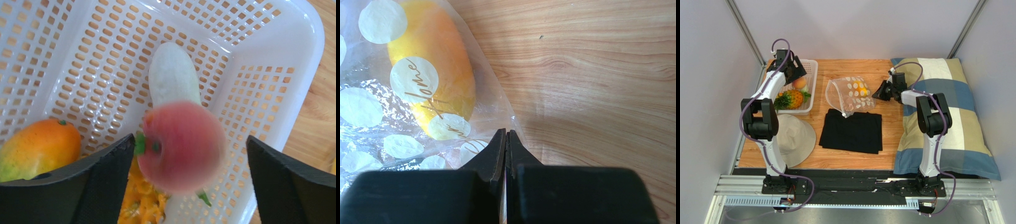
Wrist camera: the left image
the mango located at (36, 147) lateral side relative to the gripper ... Left.
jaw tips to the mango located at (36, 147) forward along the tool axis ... 0.012 metres.
